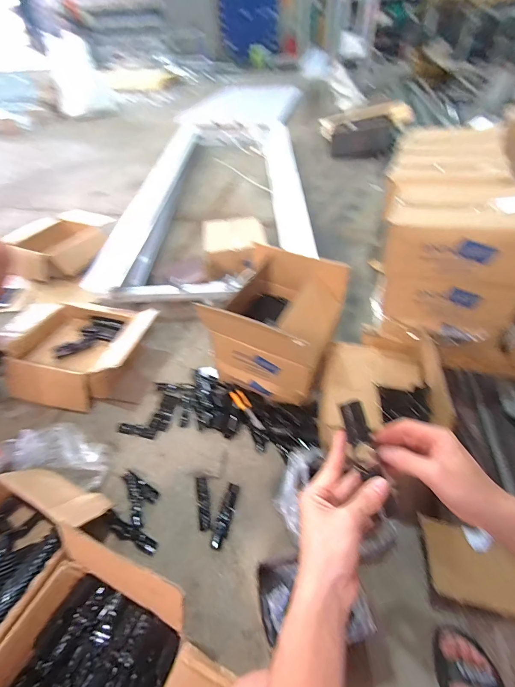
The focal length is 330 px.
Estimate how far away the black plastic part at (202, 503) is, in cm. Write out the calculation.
Opposite edges: (201, 475), (205, 532)
True size ≈ 14.7 cm
Apparent size = √((205 - 201)² + (532 - 475)²) = 57 px
Distance = focal length × true size / apparent size = 330 × 14.7 / 57 = 85.1 cm
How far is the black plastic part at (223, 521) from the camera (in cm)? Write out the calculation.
Opposite edges: (234, 484), (214, 550)
True size ≈ 17.4 cm
Apparent size = √((234 - 214)² + (550 - 484)²) = 69 px
Distance = focal length × true size / apparent size = 330 × 17.4 / 69 = 83.2 cm
